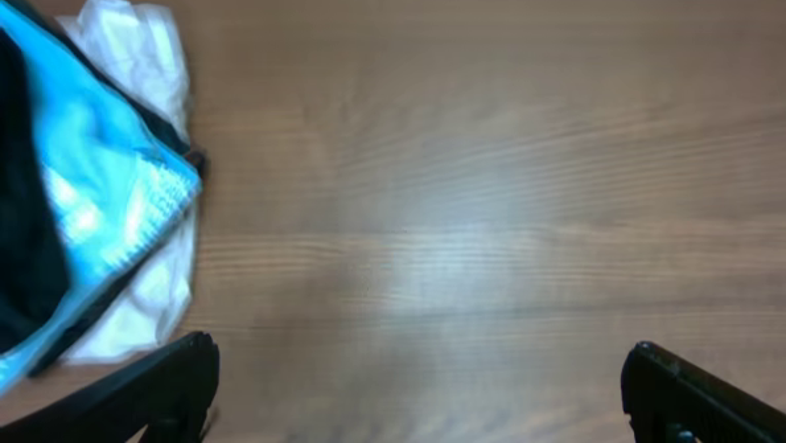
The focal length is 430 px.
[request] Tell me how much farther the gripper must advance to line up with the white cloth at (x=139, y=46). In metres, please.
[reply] 0.291 m
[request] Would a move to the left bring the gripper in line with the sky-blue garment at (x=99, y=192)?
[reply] yes
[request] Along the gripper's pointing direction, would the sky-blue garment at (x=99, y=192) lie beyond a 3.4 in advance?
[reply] yes
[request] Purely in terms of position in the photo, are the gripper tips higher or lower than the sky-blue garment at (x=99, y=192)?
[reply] lower
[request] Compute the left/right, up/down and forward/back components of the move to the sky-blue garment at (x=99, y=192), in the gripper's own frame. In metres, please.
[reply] 0.215 m to the left / 0.043 m down / 0.186 m forward
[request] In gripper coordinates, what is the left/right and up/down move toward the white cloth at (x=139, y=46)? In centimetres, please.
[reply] 22.9 cm to the left / 3.7 cm up
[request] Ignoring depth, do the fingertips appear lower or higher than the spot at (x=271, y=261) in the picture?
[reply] lower
